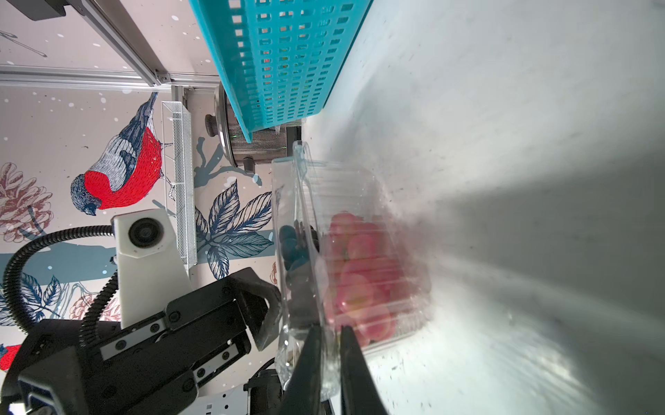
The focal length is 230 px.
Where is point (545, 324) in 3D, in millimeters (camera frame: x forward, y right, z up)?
(68, 62, -32)

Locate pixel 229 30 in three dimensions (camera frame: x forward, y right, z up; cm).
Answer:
(13.6, -5.9, 9.5)

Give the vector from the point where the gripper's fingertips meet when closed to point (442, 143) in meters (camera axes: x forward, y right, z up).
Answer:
(0.004, 0.047, 0.075)

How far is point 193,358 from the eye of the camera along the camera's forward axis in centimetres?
18.2

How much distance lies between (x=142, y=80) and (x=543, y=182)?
966 mm

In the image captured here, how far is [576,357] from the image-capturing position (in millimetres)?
61

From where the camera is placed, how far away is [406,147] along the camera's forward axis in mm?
127

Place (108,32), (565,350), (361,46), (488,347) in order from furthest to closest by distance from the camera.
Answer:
(108,32) → (361,46) → (488,347) → (565,350)

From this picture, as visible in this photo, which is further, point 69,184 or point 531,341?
point 69,184

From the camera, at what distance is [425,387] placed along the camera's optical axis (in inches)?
5.08

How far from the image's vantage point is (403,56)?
4.92 inches

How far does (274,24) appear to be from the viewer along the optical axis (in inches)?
5.74

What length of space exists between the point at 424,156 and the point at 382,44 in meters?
0.084

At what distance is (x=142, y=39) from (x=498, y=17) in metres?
0.815

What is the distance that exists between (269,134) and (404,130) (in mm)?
474

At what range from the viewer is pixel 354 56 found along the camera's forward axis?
199 mm

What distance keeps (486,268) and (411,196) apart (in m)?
0.050

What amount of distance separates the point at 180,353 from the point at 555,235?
232mm

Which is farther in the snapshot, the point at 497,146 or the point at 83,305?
the point at 83,305

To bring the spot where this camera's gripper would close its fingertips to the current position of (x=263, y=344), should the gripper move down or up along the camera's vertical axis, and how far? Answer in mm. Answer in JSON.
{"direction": "down", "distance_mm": 57}

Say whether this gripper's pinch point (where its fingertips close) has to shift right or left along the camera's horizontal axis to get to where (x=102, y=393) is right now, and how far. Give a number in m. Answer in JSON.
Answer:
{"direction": "left", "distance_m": 0.148}

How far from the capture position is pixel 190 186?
0.730m

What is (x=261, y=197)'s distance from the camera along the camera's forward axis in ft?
2.653

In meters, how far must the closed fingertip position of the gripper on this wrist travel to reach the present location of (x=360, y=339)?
0.020

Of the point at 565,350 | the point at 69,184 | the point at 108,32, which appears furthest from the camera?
the point at 69,184

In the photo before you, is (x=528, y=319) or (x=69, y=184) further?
(x=69, y=184)

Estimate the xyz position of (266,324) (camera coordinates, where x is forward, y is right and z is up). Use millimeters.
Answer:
(186, -51, -89)
